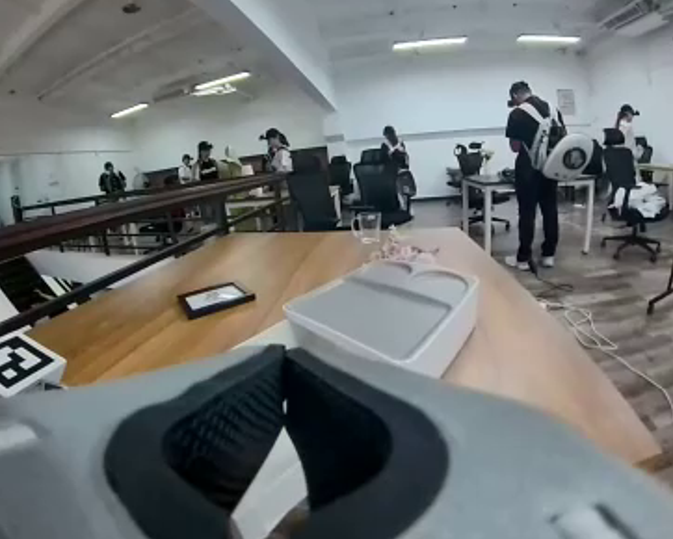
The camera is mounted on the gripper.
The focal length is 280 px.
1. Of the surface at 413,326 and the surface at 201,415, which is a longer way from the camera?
the surface at 413,326
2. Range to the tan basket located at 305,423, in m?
I'd need a view that shows the tan basket, and this one doesn't.
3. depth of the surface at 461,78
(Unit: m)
4.70 meters
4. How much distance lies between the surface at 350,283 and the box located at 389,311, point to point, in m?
0.11 meters
